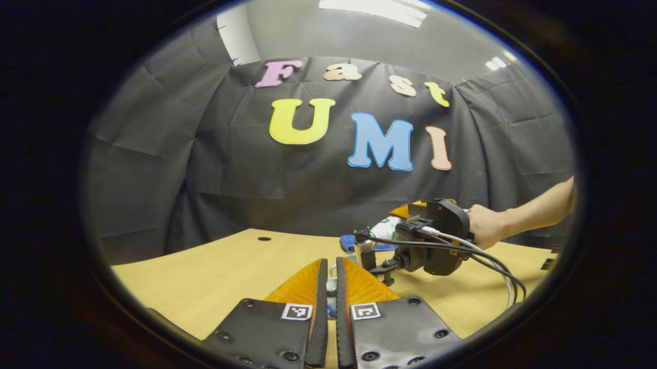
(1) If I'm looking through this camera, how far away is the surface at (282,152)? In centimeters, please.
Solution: Approximately 75.6 centimeters.
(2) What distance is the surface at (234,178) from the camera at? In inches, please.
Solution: Somewhere near 28.0 inches.
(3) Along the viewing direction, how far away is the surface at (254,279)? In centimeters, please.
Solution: Around 29.2 centimeters.
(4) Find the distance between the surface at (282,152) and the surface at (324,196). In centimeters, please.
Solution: 31.3 centimeters
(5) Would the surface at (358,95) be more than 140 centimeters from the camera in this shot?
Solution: No.
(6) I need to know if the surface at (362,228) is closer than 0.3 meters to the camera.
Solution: No.
